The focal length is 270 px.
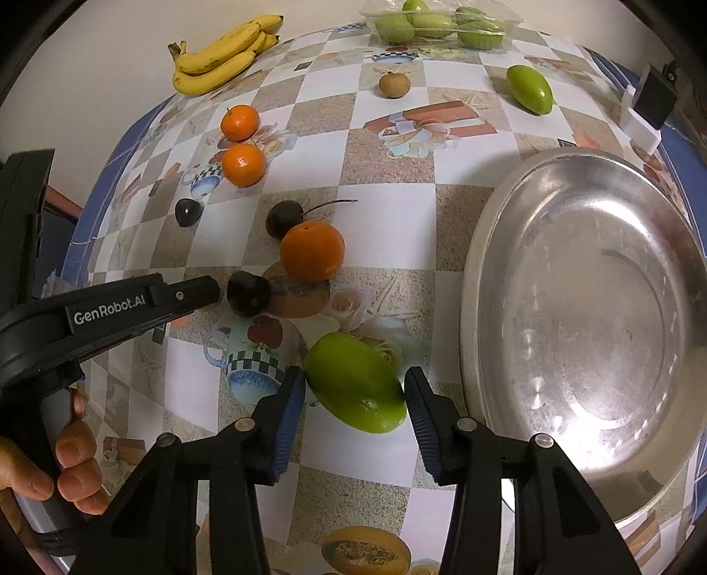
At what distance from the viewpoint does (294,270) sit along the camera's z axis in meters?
0.147

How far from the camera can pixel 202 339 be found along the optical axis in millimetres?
180

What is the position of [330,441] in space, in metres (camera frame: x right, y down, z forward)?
(-0.012, 0.079, 0.141)

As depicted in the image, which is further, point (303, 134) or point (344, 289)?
point (303, 134)

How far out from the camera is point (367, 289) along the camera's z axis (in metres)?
0.157

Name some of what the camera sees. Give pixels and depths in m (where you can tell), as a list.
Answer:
- large steel tray (587, 335)
- green fruit (355, 388): 0.114 m
- small brown fruit (394, 83): 0.171 m
- dark fruit (248, 293): 0.156 m

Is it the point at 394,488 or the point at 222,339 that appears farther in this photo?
the point at 222,339

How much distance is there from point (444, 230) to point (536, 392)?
0.109m

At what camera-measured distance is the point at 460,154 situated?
161 millimetres

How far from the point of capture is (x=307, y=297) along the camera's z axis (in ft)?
0.545

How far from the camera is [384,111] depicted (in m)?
0.187

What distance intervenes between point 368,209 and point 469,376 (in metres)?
0.119

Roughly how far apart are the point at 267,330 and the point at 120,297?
10.4 cm

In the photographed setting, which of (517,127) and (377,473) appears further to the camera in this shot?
(517,127)

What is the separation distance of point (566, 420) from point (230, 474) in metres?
0.164

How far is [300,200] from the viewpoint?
0.185 metres

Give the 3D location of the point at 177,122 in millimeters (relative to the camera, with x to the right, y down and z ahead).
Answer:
(-289, -300, 302)

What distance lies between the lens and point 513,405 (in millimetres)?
116
